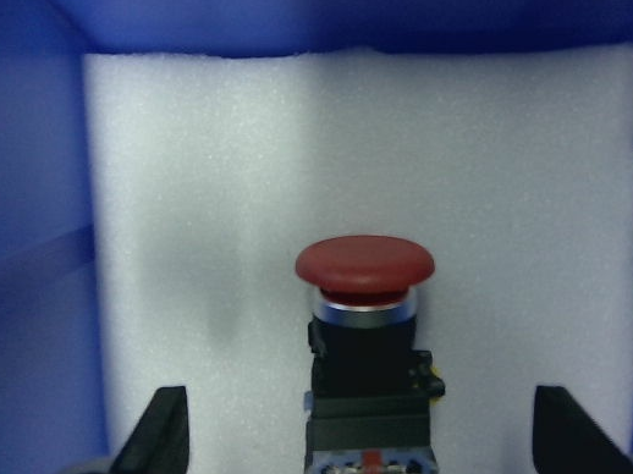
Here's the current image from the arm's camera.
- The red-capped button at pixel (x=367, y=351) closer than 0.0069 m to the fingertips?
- no
